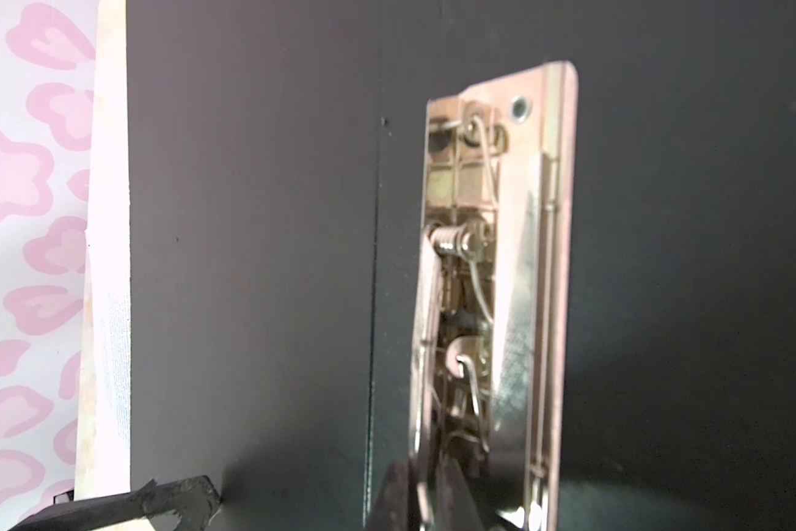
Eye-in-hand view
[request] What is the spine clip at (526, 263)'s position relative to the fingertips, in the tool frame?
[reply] In the end effector's own frame, reaching the spine clip at (526, 263) takes a move of 0.9 inches to the right, 1.9 inches up and 0.4 inches forward.
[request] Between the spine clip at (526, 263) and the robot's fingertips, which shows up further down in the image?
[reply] In the image, the robot's fingertips appear further down.
